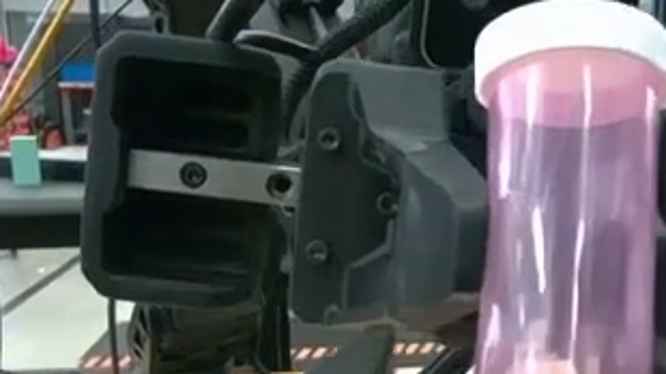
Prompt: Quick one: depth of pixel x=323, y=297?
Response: Approximately 14.8 cm.

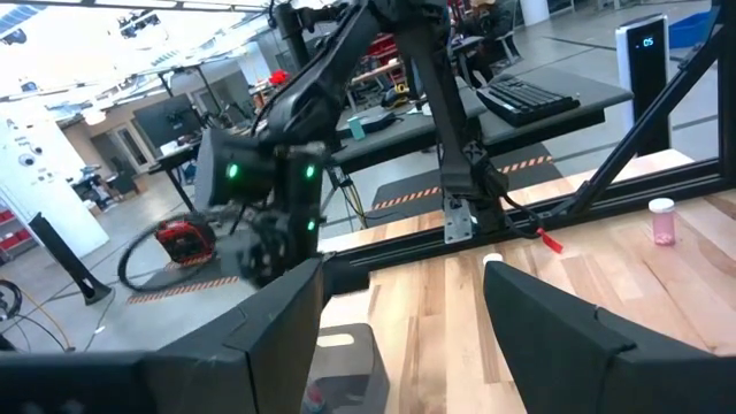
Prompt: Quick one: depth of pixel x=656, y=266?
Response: Approximately 47.6 cm.

